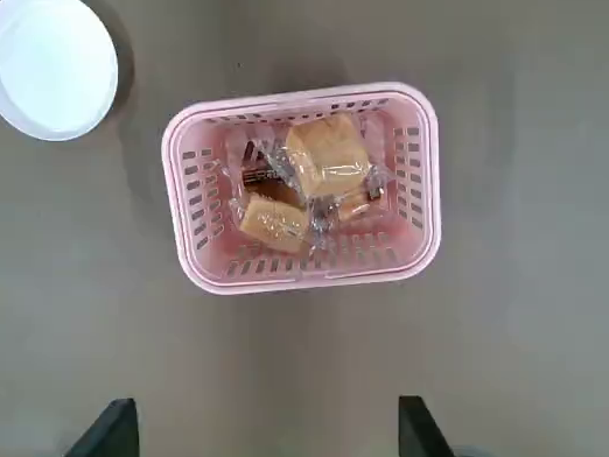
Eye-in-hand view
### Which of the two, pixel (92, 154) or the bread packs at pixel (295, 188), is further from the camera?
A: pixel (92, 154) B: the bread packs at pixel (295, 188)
A

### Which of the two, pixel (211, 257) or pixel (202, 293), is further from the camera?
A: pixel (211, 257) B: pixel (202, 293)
B

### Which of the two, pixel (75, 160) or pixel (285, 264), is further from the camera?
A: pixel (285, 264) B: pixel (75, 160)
B

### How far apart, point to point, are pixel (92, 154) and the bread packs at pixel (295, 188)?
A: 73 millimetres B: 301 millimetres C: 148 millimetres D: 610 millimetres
B

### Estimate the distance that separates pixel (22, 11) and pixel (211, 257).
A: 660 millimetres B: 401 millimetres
B

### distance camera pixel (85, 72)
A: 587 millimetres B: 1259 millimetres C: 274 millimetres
A

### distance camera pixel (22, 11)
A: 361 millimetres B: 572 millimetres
B

